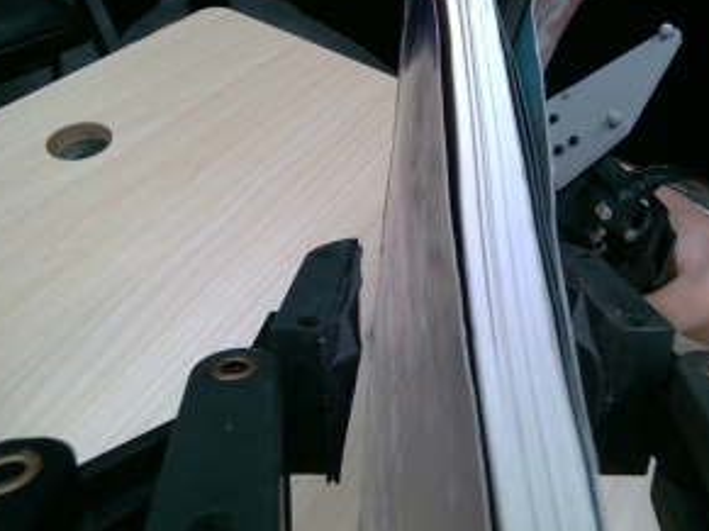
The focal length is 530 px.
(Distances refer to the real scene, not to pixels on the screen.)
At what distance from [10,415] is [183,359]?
93 mm

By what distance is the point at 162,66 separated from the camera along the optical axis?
537mm

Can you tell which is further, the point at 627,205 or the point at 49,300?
the point at 49,300

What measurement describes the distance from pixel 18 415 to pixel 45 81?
1555 mm

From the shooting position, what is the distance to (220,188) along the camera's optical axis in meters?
0.430

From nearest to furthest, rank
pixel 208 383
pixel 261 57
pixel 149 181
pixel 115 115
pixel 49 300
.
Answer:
pixel 208 383 < pixel 49 300 < pixel 149 181 < pixel 115 115 < pixel 261 57

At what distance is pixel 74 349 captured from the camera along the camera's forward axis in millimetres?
339

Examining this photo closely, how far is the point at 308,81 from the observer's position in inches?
20.85

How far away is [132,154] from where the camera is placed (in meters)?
0.453

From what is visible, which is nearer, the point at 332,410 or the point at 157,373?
the point at 332,410

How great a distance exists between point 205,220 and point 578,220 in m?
0.274

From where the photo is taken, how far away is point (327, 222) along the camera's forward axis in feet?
1.349

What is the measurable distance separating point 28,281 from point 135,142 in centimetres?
15.1

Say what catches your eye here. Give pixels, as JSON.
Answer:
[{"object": "magazine", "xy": [486, 210]}]

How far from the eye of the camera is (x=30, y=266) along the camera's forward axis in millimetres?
379

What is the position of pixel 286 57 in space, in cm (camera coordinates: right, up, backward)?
(-7.0, 21.8, -55.8)

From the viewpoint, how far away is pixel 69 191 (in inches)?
16.72

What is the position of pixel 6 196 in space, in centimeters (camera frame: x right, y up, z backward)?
(-26.0, 5.2, -42.1)
